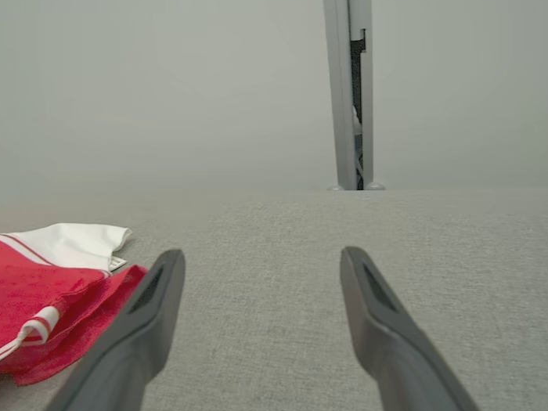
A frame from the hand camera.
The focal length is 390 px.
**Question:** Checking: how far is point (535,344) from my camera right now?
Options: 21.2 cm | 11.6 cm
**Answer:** 21.2 cm

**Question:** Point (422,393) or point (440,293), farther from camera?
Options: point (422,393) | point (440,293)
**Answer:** point (440,293)

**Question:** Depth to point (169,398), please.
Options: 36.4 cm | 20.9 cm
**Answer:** 20.9 cm

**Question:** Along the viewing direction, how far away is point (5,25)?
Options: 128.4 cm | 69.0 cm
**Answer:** 69.0 cm

